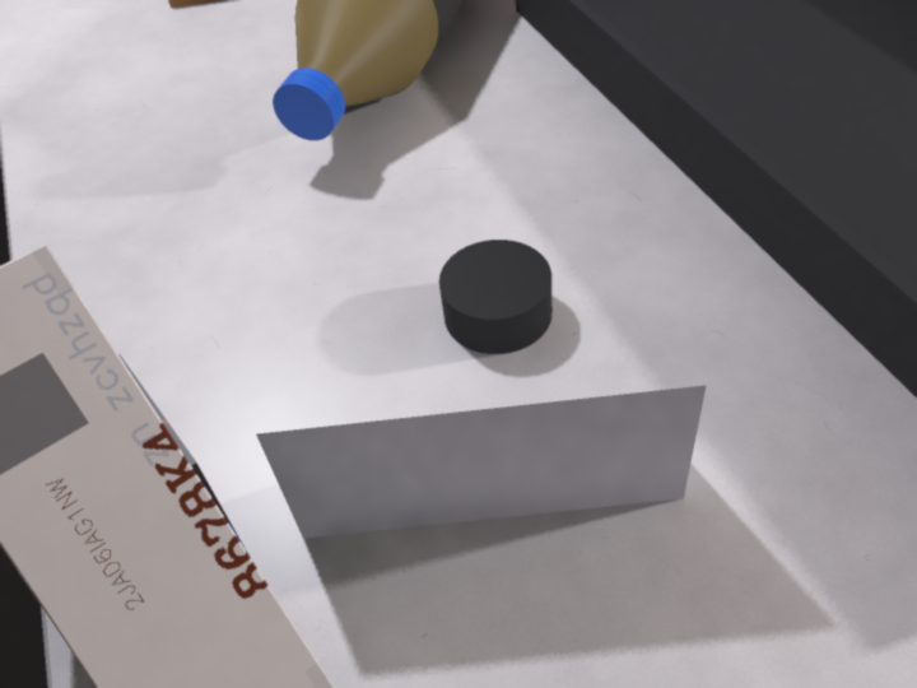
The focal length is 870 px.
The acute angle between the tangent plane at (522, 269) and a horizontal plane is 0°.
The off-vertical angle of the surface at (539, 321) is 0°.
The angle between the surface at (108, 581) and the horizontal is 40°.
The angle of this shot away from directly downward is 41°.
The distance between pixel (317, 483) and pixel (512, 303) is 10.4 centimeters.
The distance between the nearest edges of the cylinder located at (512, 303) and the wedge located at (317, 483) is 4.5 centimeters.
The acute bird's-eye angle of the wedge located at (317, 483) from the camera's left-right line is 4°.
